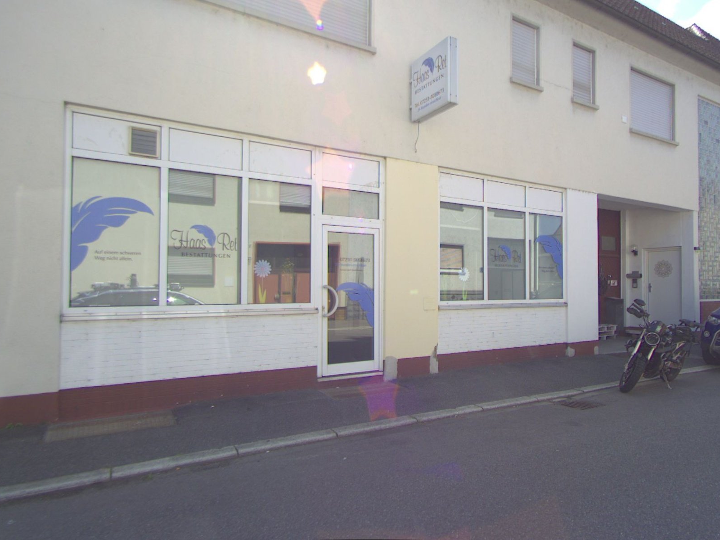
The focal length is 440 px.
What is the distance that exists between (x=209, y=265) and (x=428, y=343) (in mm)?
3570

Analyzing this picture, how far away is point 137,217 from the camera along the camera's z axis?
5290 mm

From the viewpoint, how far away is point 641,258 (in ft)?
40.6

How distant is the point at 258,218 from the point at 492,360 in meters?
7.50

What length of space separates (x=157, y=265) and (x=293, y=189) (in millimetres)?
2039

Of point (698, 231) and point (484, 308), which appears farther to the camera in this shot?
point (698, 231)

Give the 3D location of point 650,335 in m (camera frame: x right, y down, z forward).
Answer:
(4.21, 0.92, 6.31)

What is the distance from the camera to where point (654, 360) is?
648 centimetres

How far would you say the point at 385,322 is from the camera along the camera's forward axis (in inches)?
267

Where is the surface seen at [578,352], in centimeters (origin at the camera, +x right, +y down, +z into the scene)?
(452, 164, 901)

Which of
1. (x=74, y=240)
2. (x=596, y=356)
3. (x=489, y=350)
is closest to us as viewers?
(x=74, y=240)

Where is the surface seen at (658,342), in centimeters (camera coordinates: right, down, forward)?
(449, 105, 653)

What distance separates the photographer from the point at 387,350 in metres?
6.81

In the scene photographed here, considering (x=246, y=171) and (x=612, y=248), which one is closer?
(x=246, y=171)

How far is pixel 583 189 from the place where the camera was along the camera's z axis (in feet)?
30.2

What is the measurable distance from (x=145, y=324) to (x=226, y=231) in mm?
1449

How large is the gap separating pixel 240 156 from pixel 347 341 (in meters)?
6.81

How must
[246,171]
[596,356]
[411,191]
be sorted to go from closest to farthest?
[246,171]
[411,191]
[596,356]

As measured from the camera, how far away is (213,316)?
558 centimetres

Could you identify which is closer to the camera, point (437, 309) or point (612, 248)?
point (437, 309)

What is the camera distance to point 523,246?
8.39 meters

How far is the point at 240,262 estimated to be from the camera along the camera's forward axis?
19.1ft

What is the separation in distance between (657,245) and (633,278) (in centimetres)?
106
